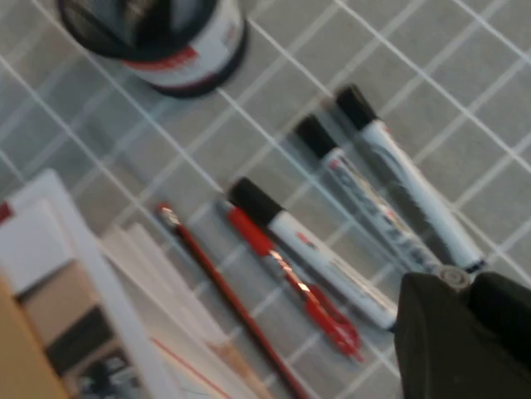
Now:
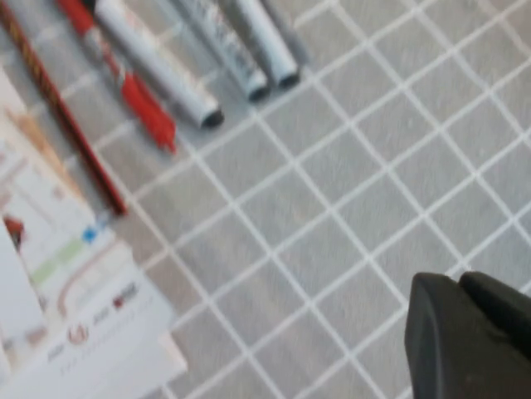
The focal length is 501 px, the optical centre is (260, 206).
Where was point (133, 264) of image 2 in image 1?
out of view
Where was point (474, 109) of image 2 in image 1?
out of view
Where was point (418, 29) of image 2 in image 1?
out of view
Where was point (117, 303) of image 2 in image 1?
out of view
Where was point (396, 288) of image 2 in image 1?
out of view
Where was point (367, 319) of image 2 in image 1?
out of view
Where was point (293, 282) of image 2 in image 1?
out of view
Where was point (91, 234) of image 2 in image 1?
out of view
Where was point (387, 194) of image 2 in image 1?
out of view
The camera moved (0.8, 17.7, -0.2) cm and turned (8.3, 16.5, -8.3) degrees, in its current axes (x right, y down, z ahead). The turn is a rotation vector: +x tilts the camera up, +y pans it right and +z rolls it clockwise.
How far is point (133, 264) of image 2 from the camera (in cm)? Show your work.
In image 1: out of view, so can't triangulate
Estimated depth ≈ 29.0 cm
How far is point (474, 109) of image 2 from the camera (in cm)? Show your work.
In image 1: out of view, so can't triangulate
Estimated depth ≈ 34.4 cm
